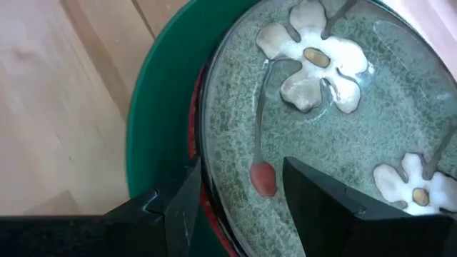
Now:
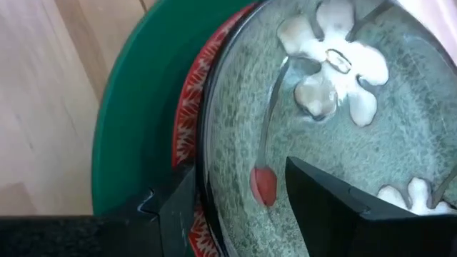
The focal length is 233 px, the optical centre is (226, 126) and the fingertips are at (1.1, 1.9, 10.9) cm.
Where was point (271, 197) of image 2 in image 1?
[272, 188]
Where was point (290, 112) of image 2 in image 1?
[278, 109]
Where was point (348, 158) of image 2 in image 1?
[339, 144]
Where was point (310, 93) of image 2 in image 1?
[295, 90]
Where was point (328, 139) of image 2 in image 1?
[318, 129]
